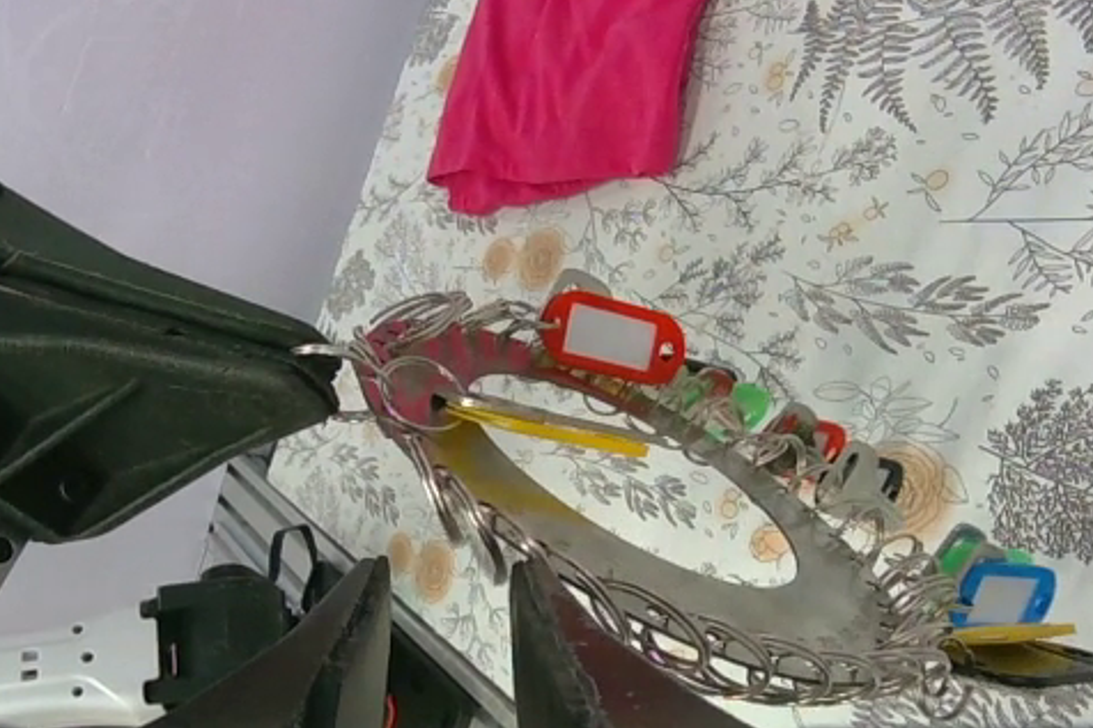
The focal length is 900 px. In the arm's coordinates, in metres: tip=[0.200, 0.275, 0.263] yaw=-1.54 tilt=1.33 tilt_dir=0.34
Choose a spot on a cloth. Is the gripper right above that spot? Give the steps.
Cloth: at (572, 67)
Going straight down, the gripper lands at: (1041, 663)
Error right in the image: about -0.169 m
Error up in the image: about 0.347 m
Image right, in the arm's axes = (cos(yaw), sin(yaw)) = (cos(-1.54), sin(-1.54)) = (0.031, -1.000)
Image up, in the arm's axes = (-sin(yaw), cos(yaw)) = (1.000, 0.031)
Move = error right * image right + error up * image up = -0.169 * (0.031, -1.000) + 0.347 * (1.000, 0.031) = (0.342, 0.180) m
New position = tip + move = (0.200, 0.275) + (0.342, 0.180) = (0.542, 0.455) m
Distance to move = sqrt(0.342^2 + 0.180^2) = 0.386 m
Lined up (within 0.02 m)? 0.386 >= 0.02, so no
